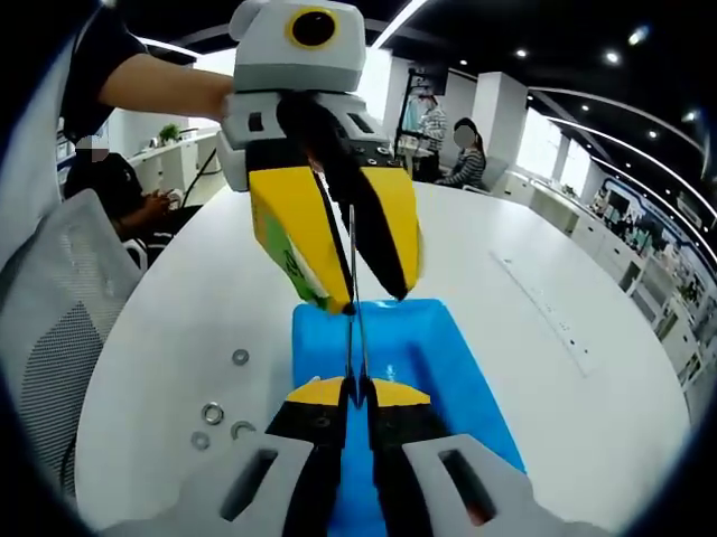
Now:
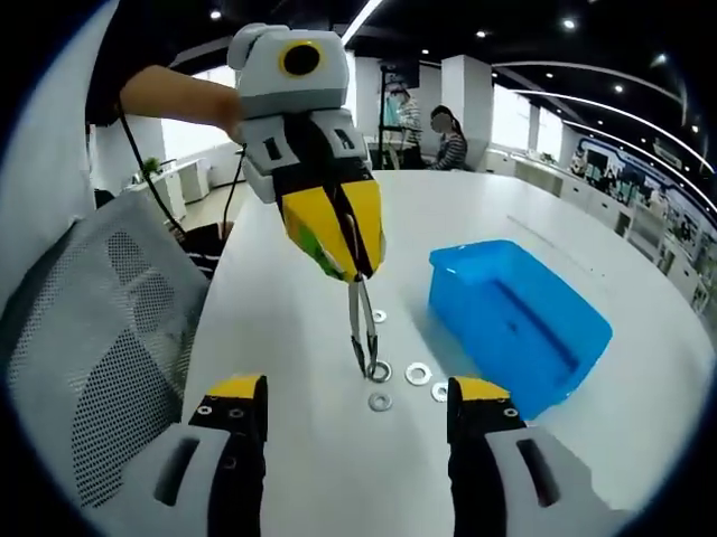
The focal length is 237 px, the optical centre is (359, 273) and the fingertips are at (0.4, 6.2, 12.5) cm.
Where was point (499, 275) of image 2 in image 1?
[417, 341]
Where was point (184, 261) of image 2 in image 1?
[120, 256]
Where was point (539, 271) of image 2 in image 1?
[457, 344]
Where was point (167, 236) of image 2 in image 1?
[110, 234]
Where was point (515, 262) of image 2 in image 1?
[437, 327]
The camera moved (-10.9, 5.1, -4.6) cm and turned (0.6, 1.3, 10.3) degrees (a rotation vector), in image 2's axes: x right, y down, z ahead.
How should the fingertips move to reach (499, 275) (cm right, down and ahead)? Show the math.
Match in image 1: (417, 341)
Lens distortion: too large to triangulate
Depth ≈ 25.0 cm
Right of the camera ≈ 16.8 cm
Down from the camera ≈ 0.3 cm
From the fingertips = (right, down, depth) − fingertips = (16.8, 0.3, 25.0) − (0.4, 6.2, 12.5) = (16.4, -5.9, 12.5) cm
Would closing now pinch that exact spot? no
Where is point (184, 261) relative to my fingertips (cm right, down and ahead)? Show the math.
Match in image 1: (120, 256)
Lens distortion: too large to triangulate
Depth ≈ 23.1 cm
Right of the camera ≈ -21.4 cm
Down from the camera ≈ -1.5 cm
From the fingertips = (right, down, depth) − fingertips = (-21.4, -1.5, 23.1) − (0.4, 6.2, 12.5) = (-21.8, -7.7, 10.6) cm
Would closing now pinch that exact spot? no
